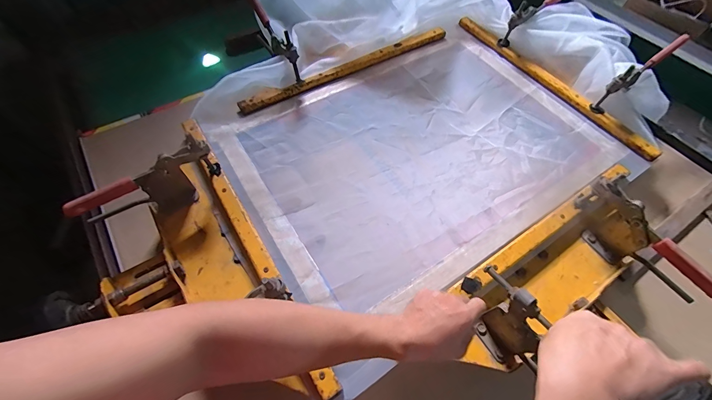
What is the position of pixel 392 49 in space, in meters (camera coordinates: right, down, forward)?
(0.098, -0.404, 0.844)

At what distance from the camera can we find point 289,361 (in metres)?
0.336

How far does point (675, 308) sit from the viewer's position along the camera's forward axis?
0.614 metres

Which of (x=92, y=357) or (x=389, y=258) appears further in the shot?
(x=389, y=258)

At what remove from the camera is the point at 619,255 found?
1.865 feet

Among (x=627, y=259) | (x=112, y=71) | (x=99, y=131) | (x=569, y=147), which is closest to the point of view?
(x=627, y=259)

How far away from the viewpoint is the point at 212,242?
22.69 inches

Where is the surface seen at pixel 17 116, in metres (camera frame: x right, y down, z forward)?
(-1.452, -0.360, 1.354)

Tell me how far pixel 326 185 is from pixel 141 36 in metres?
1.211

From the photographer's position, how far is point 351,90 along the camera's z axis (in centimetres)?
78.0

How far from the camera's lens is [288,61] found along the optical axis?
2.387 feet

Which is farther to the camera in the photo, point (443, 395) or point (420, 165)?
point (420, 165)

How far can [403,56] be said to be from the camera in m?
0.843

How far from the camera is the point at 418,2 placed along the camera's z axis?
0.771 metres

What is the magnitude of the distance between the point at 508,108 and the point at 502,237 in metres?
0.356

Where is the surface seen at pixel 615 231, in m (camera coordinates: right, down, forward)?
(0.460, 0.055, 0.559)

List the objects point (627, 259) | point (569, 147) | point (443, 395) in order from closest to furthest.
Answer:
point (443, 395) < point (627, 259) < point (569, 147)

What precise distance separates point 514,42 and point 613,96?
272 millimetres

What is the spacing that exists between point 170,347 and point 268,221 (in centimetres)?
32.2

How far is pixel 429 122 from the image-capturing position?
735 mm

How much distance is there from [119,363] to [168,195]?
1.402ft

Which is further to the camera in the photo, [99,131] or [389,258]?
[99,131]

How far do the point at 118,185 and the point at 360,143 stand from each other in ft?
1.471
